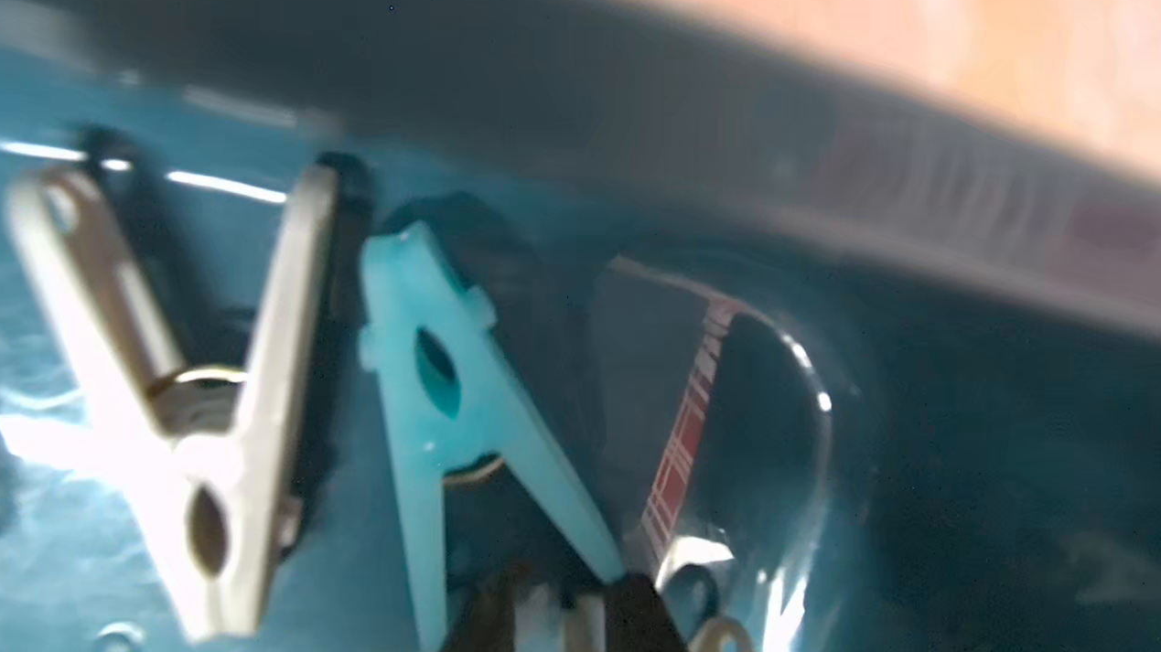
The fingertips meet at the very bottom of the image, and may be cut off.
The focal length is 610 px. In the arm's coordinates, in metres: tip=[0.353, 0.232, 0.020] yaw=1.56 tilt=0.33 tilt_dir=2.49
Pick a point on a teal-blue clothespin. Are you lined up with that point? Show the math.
Teal-blue clothespin: at (458, 410)
Spot straight below the gripper: (551, 630)
Error right in the image ≈ -0.013 m
Error up in the image ≈ 0.037 m
Image right, in the arm's axes = (cos(yaw), sin(yaw)) = (cos(1.56), sin(1.56)) = (0.011, 1.000)
Image up, in the arm's axes = (-sin(yaw), cos(yaw)) = (-1.000, 0.011)
Move = error right · image right + error up · image up = -0.013 · (0.011, 1.000) + 0.037 · (-1.000, 0.011) = (-0.037, -0.013) m
Target = tip + move = (0.353, 0.232) + (-0.037, -0.013) = (0.316, 0.219) m
Length of the move = √((-0.037)² + (-0.013)²) = 0.039 m
Lined up (within 0.02 m)? 0.039 ≥ 0.02, so no
